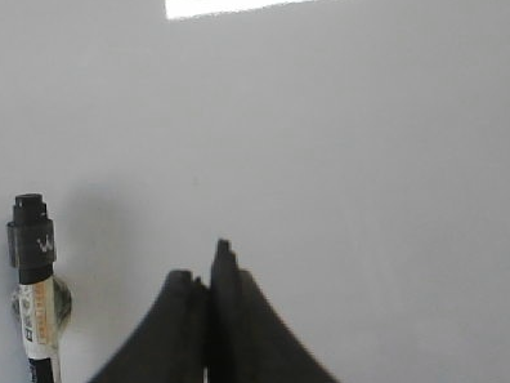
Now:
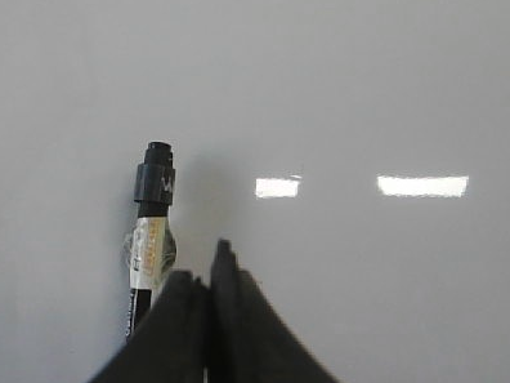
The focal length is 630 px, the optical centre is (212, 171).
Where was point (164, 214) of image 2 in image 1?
[48, 275]
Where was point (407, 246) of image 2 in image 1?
[317, 250]
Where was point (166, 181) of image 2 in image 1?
[43, 241]
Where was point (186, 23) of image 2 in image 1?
[33, 34]
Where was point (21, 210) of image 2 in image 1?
out of view
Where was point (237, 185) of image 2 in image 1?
[129, 215]
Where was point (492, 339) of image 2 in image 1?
[405, 326]
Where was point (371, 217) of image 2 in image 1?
[277, 226]
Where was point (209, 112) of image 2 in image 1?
[82, 139]
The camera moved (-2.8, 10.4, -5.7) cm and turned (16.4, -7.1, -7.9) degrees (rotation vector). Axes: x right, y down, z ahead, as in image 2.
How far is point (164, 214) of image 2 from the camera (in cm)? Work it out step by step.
Match in image 1: (48, 275)
Lens distortion: small
Corrected for the turn = (48, 275) rotated by (-16.4, 7.1, 7.9) degrees = (92, 448)
Parallax in y = 448 − 214 = 234 px
Pixels from centre = 448 − 171 = 277 px
Depth = (focal length × move down − pixels from centre × move ahead) ÷ parallax = (630 × 10.4 − 277 × (-5.7)) ÷ 234 = (6552 − (-1578.9)) ÷ 234 = 8130.9 ÷ 234 = 34.7 cm
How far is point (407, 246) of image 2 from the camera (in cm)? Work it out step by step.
Match in image 1: (317, 250)
Lens distortion: small
Corrected for the turn = (317, 250) rotated by (-16.4, 7.1, 7.9) degrees = (386, 472)
Parallax in y = 472 − 246 = 226 px
Pixels from centre = 472 − 171 = 301 px
Depth = (focal length × move down − pixels from centre × move ahead) ÷ parallax = (630 × 10.4 − 301 × (-5.7)) ÷ 226 = (6552 − (-1715.7)) ÷ 226 = 8267.7 ÷ 226 = 36.6 cm
